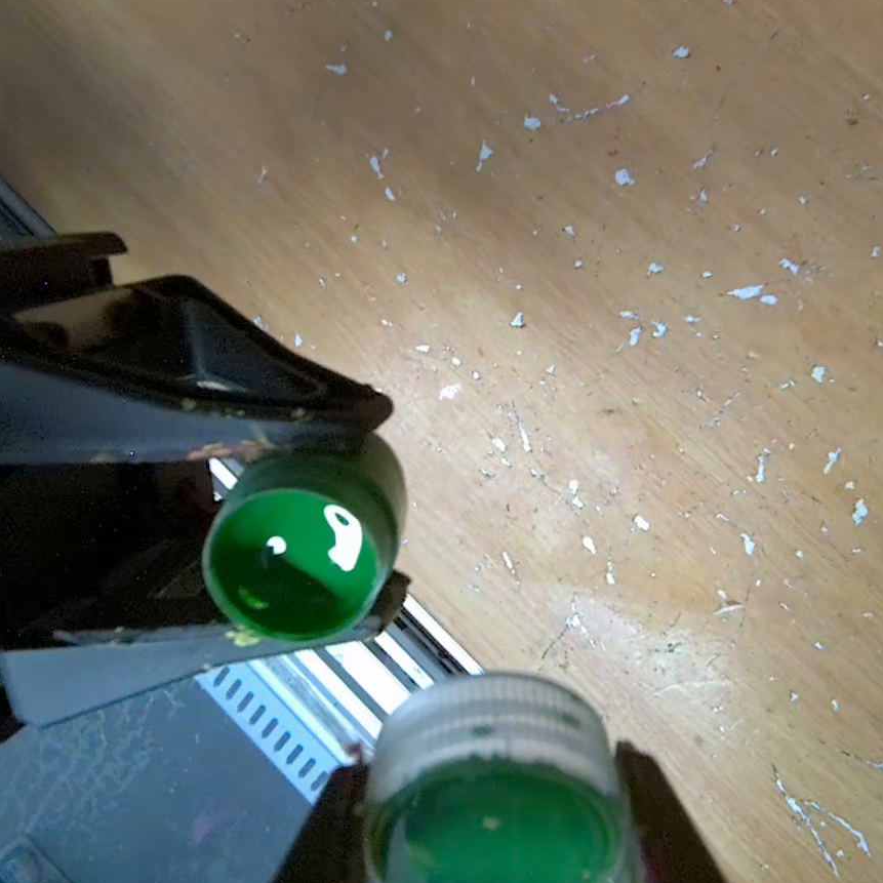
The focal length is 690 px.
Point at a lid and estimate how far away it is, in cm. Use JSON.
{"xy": [484, 725], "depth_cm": 7.8}
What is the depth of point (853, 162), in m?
0.281
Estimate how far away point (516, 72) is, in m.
0.317
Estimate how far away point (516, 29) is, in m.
0.313
